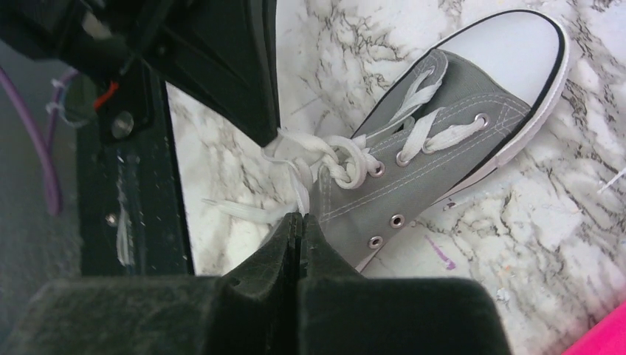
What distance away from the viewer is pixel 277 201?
26.1 cm

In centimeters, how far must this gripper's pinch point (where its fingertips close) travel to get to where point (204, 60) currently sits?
9.5

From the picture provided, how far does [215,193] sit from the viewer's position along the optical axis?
28.5cm

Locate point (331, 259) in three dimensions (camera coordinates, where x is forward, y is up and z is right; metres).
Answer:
(0.089, -0.022, 0.005)

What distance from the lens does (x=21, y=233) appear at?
1.197 ft

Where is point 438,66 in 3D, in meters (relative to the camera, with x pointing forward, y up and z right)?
(0.193, 0.068, 0.075)

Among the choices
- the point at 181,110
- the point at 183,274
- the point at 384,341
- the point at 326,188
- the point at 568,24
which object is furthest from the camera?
the point at 181,110

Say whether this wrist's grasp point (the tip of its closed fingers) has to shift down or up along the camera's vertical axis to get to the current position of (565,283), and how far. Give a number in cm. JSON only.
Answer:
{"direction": "down", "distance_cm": 4.1}

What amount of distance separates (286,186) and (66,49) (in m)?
0.26

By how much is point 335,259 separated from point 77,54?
14.47 inches

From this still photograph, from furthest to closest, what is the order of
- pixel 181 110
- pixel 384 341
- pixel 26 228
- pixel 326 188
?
pixel 26 228
pixel 181 110
pixel 326 188
pixel 384 341

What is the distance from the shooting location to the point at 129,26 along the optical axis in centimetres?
14.8

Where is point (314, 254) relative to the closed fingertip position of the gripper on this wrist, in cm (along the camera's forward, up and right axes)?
(-5.6, -0.3, 0.5)

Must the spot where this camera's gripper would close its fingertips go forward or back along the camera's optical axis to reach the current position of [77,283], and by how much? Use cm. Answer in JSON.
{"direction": "back", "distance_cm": 11.6}

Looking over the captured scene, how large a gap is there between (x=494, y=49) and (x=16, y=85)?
23.35 inches

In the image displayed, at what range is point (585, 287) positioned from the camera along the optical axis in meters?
0.18

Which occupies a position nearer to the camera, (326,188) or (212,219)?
(326,188)

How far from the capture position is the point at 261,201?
0.872ft

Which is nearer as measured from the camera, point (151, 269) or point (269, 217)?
point (269, 217)

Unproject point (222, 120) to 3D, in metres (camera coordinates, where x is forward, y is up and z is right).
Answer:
(0.303, 0.056, -0.087)

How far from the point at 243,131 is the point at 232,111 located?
1.3cm

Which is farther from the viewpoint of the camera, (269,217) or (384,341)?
(269,217)

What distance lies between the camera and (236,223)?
26.9cm

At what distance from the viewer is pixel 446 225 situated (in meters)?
0.21

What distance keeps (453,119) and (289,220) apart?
11.1 cm

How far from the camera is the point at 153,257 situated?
0.29m

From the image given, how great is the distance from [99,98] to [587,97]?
458 mm
